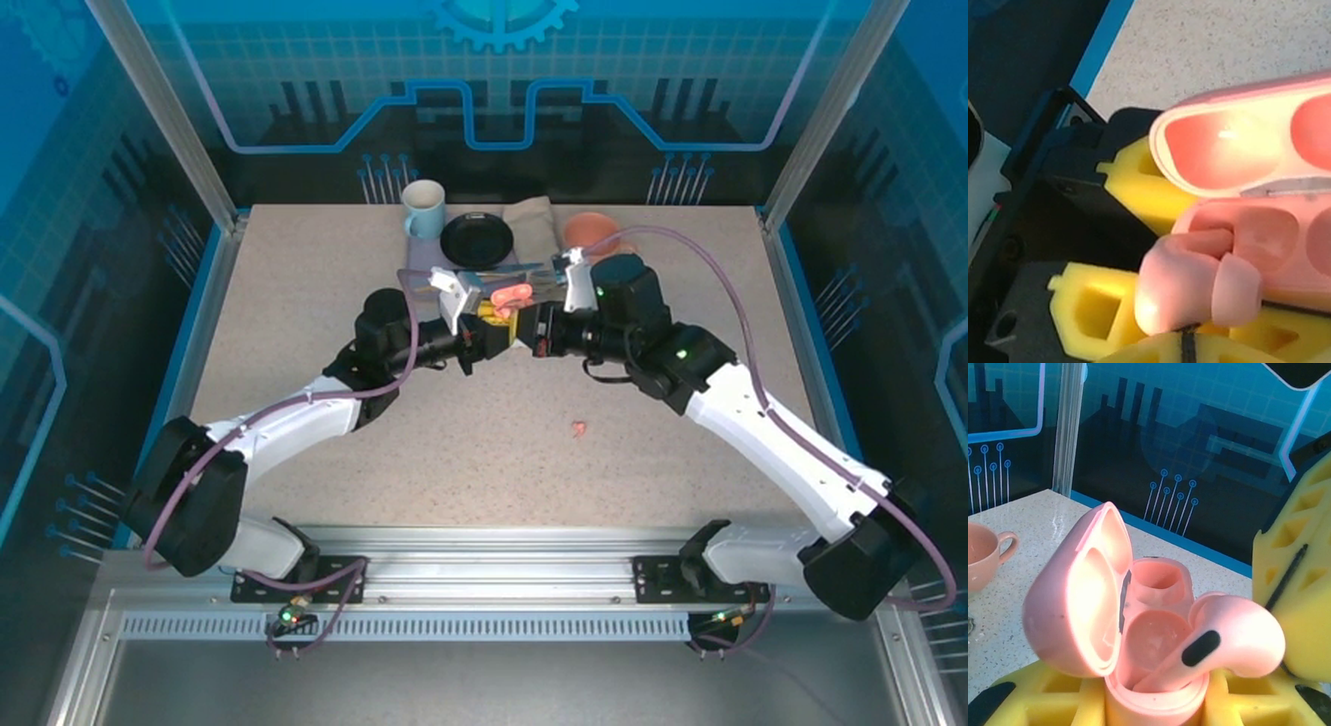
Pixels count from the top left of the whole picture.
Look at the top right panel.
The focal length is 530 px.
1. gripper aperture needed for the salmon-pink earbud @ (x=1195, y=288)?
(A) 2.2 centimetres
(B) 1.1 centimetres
(A)
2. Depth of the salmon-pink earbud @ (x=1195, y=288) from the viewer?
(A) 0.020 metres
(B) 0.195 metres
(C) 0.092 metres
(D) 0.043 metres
(C)
